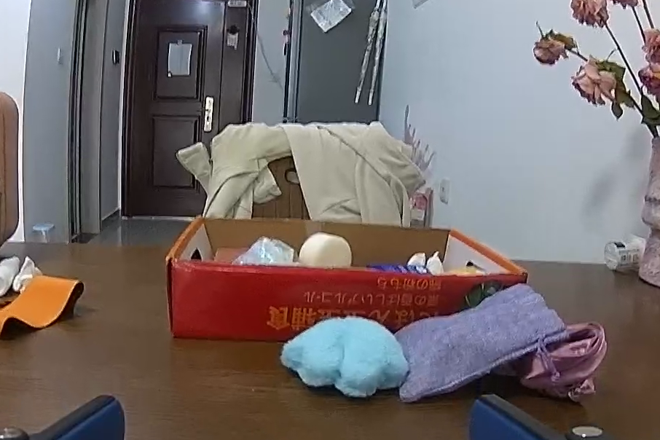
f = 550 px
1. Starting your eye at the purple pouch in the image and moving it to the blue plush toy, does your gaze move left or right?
Left.
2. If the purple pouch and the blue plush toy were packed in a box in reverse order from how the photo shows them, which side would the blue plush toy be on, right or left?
Right.
